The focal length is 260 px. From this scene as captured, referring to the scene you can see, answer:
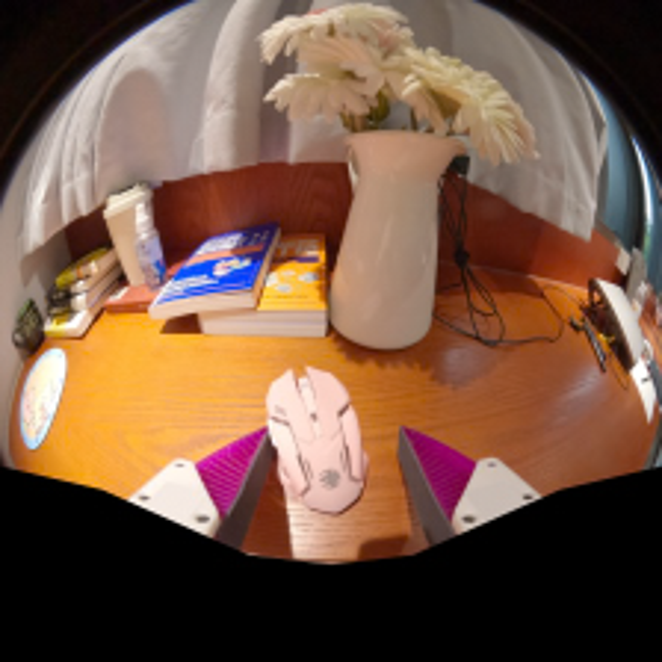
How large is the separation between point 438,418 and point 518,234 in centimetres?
45.4

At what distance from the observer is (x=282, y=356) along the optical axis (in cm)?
26.9

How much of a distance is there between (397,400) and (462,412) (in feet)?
0.220

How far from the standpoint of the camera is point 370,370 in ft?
0.843

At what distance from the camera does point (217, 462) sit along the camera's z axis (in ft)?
0.344

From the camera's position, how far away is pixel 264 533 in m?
0.135

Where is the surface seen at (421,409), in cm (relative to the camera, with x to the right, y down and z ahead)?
(8.3, 7.3, 22.2)

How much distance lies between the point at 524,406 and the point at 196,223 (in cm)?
56.2

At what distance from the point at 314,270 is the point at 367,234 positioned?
118 mm

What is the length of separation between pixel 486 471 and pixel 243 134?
32.7 cm

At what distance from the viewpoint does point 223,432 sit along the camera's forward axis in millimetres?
197

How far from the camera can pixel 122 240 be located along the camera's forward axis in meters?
0.275

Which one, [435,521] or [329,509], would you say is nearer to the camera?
[435,521]

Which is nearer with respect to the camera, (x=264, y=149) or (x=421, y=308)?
(x=421, y=308)

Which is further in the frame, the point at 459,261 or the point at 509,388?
the point at 459,261

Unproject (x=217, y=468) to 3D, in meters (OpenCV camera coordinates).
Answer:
(-0.054, 0.065, 0.100)

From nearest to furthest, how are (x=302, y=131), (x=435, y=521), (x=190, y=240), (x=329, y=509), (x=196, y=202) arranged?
(x=435, y=521) < (x=329, y=509) < (x=302, y=131) < (x=196, y=202) < (x=190, y=240)

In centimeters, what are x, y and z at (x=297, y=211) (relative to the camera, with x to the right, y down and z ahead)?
(-5.8, -19.8, 39.7)

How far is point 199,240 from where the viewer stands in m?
0.413

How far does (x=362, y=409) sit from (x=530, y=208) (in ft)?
1.133

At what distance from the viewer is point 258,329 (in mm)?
283

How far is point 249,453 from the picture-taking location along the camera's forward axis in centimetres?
12.0

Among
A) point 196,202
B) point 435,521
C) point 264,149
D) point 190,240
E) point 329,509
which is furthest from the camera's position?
point 190,240
